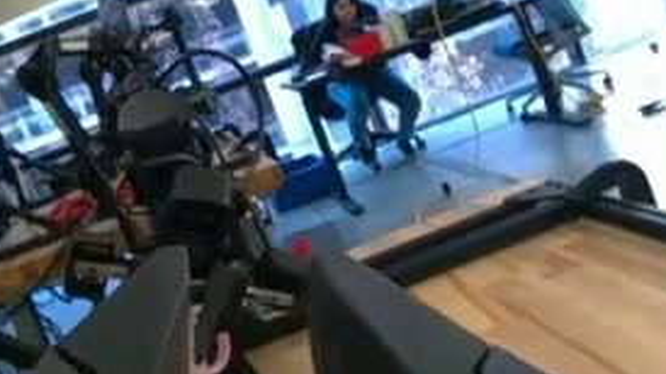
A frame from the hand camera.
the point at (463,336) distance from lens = 0.08 metres
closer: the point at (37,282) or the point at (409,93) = The point at (37,282)
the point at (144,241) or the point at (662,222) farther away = The point at (662,222)
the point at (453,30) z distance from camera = 4.59 metres
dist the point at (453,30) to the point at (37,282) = 3.33 metres
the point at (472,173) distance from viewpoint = 4.19 metres
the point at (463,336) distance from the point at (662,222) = 0.69 metres
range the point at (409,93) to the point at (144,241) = 4.10 metres
